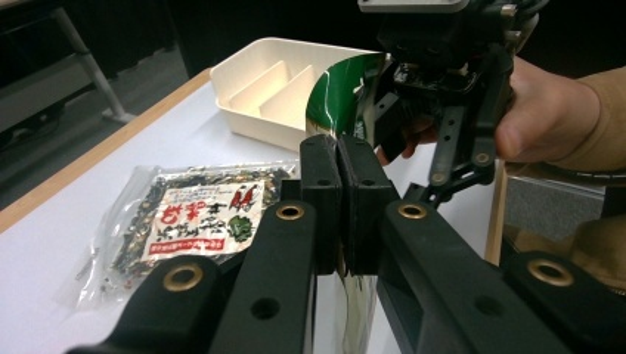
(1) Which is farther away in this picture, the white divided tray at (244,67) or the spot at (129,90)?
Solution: The spot at (129,90), it's more distant.
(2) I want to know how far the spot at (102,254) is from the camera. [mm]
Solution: It's 330 mm away.
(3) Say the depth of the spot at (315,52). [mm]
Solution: I'd say 469 mm.
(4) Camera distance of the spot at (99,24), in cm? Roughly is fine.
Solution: 201 cm.
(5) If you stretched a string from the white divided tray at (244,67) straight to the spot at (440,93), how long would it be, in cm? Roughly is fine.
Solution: Just about 36 cm.
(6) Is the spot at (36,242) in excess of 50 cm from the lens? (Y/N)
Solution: N
